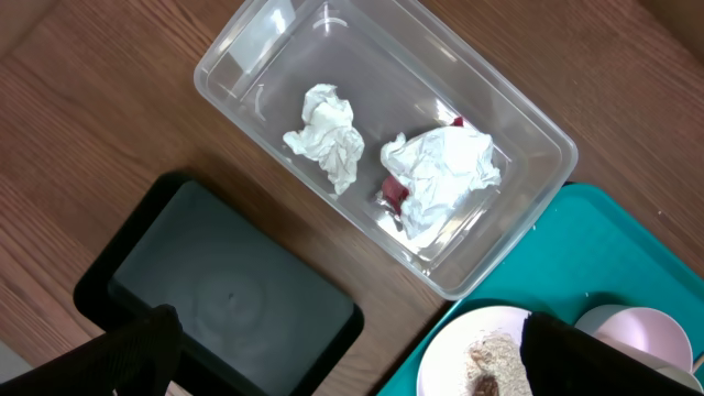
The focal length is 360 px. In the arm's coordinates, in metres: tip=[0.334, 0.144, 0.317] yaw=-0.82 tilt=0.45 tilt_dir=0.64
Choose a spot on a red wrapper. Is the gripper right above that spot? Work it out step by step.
Red wrapper: at (395, 196)
Where the gripper would land: (336, 225)
Offset right in the picture ~ 0.061 m
Offset up in the picture ~ 0.035 m
Picture right, in the arm's axes = (cos(yaw), sin(yaw)) = (cos(-0.82), sin(-0.82)) = (0.682, -0.731)
Picture up, in the arm's axes = (-sin(yaw), cos(yaw)) = (0.731, 0.682)
Move = offset right * picture right + offset up * picture up = 0.061 * (0.682, -0.731) + 0.035 * (0.731, 0.682) = (0.067, -0.021) m
Target = tip + move = (0.334, 0.144) + (0.067, -0.021) = (0.401, 0.123) m
Length of the move = sqrt(0.067**2 + (-0.021)**2) = 0.070 m
Lined up (within 0.02 m)? 0.070 >= 0.02, so no
